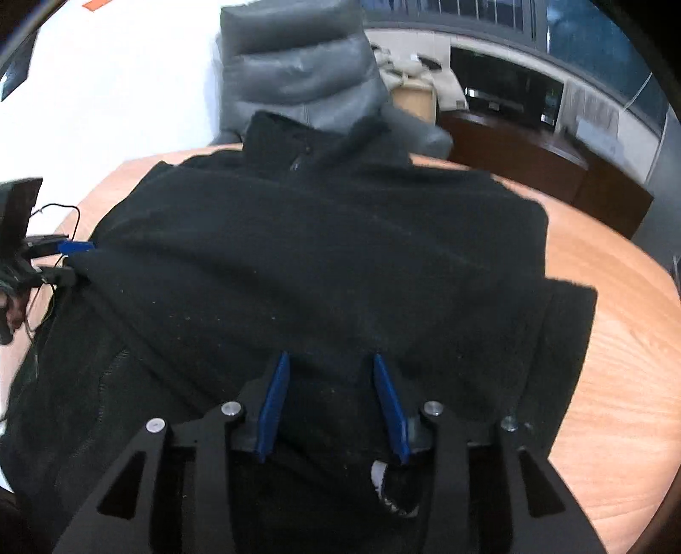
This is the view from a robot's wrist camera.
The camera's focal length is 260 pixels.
1. does the black fleece jacket located at (324, 256) sit closer to the lens than the point located at (532, 141) does
Reply YES or NO.
YES
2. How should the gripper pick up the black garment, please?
Gently pinch a fold of fabric.
3. how far apart the surface at (434, 450) and the point located at (532, 141)
(in mm)
1160 millimetres
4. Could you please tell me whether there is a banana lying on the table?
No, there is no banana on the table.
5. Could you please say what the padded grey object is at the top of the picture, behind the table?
A chair.
